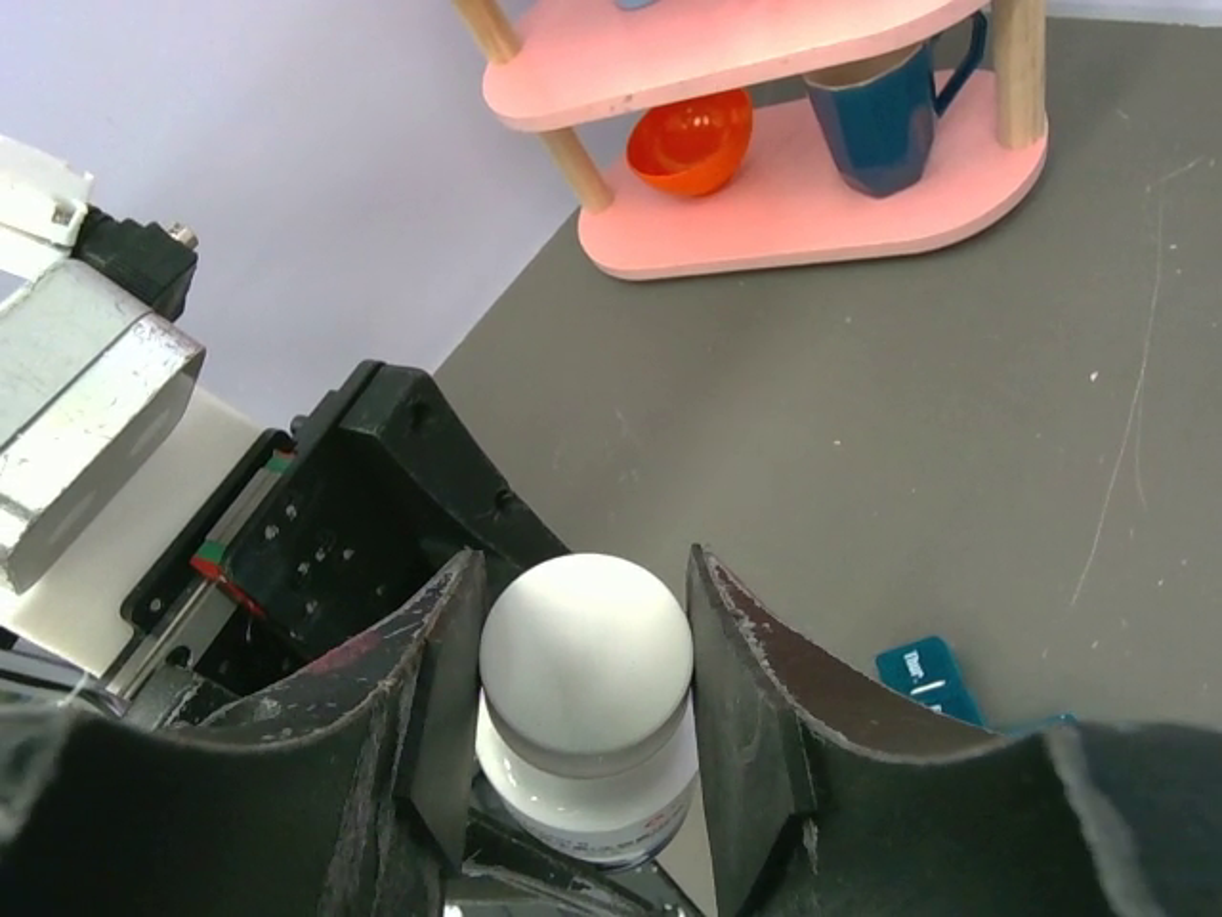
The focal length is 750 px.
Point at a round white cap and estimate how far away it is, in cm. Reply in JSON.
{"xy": [587, 635], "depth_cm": 13.4}
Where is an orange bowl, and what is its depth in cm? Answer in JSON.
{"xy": [690, 144], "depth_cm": 64.7}
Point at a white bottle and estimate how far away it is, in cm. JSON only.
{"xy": [587, 726], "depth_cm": 12.6}
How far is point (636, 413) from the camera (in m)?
0.62
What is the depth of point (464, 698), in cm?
11.7
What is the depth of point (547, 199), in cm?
81.4
